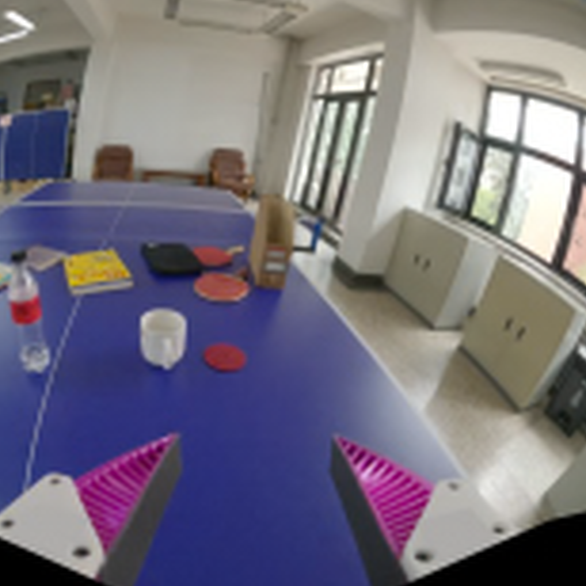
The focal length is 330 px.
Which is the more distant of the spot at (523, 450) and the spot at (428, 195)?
spot at (428, 195)
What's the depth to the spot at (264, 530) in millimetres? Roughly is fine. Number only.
365
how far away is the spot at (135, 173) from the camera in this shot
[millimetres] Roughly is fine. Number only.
5691
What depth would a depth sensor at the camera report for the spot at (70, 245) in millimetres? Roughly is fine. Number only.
1046
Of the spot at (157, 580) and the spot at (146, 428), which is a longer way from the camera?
spot at (146, 428)
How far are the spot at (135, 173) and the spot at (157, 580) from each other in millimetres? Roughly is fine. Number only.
6730
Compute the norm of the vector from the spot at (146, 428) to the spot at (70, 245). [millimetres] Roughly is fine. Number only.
925
